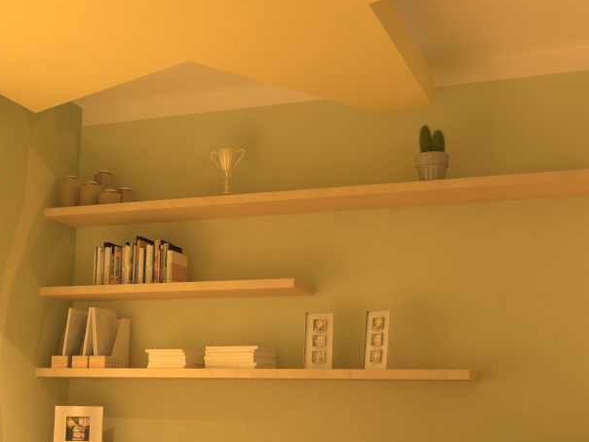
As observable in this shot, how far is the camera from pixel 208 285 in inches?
156

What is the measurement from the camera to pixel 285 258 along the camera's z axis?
4.18m

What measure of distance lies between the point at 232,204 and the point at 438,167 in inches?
37.3

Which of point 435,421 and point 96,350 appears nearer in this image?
point 435,421

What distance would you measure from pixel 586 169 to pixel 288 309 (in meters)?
1.48

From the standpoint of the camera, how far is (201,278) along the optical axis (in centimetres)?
430

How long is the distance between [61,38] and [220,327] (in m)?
1.63

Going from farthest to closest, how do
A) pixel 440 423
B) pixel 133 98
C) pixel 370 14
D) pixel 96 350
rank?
pixel 133 98 > pixel 96 350 > pixel 440 423 > pixel 370 14

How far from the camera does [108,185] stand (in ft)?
14.6

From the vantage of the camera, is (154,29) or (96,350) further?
(96,350)

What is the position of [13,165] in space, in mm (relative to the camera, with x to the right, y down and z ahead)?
(-1344, -266, 4101)

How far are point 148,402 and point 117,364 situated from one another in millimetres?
248

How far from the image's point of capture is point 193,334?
4.25 m

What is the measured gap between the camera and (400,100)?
3.88 meters

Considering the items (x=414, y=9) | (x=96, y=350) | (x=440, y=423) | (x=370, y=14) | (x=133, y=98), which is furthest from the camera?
(x=133, y=98)

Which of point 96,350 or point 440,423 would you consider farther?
point 96,350

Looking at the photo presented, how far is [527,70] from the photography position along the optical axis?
400 centimetres

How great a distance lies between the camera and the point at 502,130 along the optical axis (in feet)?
13.1

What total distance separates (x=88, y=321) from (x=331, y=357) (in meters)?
1.22

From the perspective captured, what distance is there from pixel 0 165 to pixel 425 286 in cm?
205

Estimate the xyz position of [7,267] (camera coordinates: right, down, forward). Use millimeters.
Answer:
(-1348, 219, 4000)

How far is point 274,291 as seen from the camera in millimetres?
3966

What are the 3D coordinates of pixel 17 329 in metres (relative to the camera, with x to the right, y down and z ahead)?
(-1.32, 0.51, 4.04)
